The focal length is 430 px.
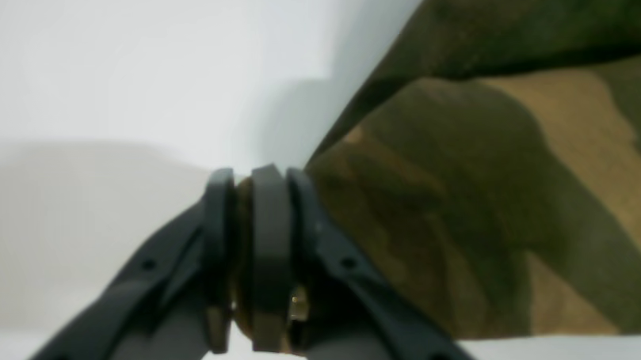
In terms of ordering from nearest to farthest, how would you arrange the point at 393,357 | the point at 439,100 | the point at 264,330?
the point at 393,357
the point at 264,330
the point at 439,100

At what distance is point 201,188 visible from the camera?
0.154 m

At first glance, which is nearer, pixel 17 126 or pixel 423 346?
pixel 423 346

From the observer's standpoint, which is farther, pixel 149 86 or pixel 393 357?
pixel 149 86

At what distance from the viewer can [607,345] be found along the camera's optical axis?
149 mm

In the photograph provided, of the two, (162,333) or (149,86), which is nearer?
(162,333)

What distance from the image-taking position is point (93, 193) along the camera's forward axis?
15.8 centimetres

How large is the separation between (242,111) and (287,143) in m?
0.019

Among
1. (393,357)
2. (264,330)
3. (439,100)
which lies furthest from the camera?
(439,100)

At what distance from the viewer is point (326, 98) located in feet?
0.475

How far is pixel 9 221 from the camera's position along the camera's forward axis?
0.164 metres

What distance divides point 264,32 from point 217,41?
16 millimetres

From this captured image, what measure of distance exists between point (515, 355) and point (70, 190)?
174mm

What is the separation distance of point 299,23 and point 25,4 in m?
0.100

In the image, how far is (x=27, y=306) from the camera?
0.560 ft

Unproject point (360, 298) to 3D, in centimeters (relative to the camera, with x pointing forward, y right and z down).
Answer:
(7.6, 0.7, 2.1)

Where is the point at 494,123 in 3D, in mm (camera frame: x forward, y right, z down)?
(139, 51, -16)

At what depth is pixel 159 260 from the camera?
0.271ft

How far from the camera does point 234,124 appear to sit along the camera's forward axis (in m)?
0.149

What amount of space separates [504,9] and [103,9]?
12.8 centimetres

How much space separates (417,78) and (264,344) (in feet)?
0.311

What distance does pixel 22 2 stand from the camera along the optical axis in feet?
0.485

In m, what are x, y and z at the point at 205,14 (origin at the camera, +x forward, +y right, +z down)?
(0.144, -0.038, -0.054)
